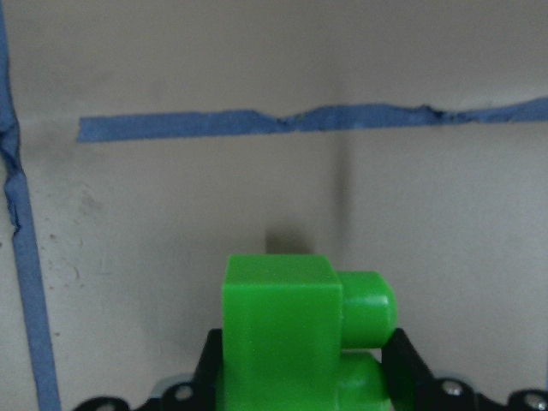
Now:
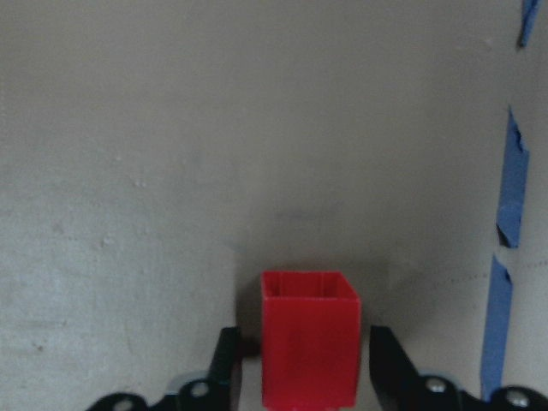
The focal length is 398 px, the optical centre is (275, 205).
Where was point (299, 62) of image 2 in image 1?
out of view
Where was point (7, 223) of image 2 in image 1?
out of view
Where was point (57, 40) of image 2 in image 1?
out of view
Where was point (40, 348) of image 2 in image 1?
out of view
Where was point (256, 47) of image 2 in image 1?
out of view
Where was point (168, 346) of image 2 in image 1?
out of view
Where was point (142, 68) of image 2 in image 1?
out of view
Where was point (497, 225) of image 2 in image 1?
out of view
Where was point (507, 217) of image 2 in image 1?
out of view
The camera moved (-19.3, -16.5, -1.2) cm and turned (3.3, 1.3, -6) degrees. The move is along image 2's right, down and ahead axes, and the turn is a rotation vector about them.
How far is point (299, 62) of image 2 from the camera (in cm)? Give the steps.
In image 1: out of view, so can't triangulate
Estimated depth ≈ 14.8 cm
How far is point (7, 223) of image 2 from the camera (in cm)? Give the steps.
In image 1: out of view, so can't triangulate
Estimated depth ≈ 14.9 cm
